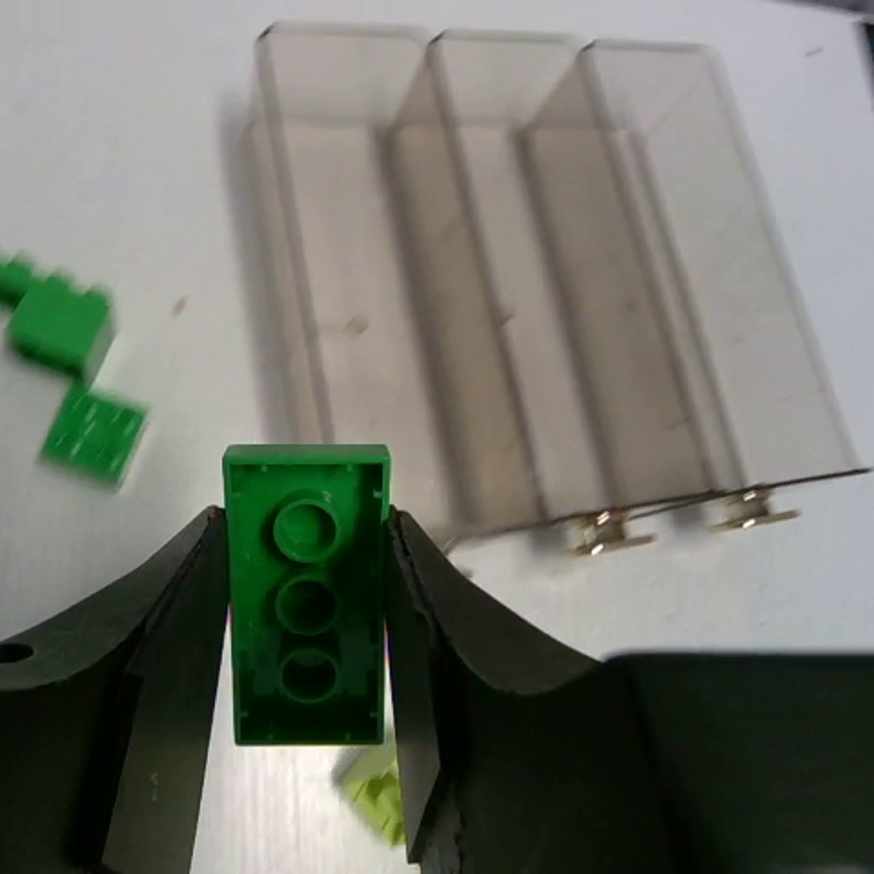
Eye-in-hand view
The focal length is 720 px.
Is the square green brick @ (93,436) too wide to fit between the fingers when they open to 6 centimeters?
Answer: nope
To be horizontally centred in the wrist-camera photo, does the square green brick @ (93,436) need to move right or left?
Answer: right
